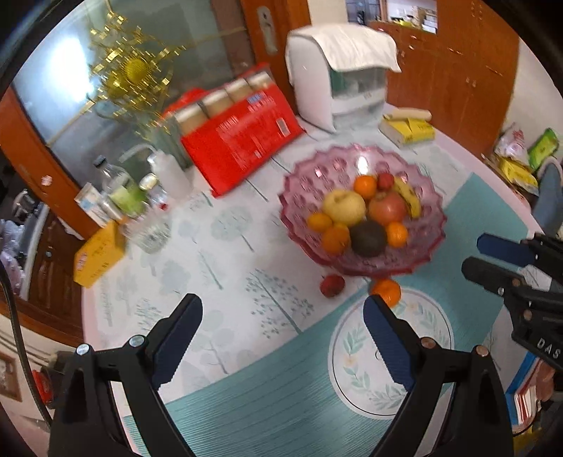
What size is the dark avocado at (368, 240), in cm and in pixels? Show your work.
True size ≈ 5.4 cm
Opposite edges: (367, 219), (370, 258)
Size in pixels = sqrt((370 - 367)^2 + (258 - 219)^2) = 39 px
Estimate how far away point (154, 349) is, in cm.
6.5
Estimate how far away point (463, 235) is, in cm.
31.3
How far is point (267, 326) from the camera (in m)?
0.303
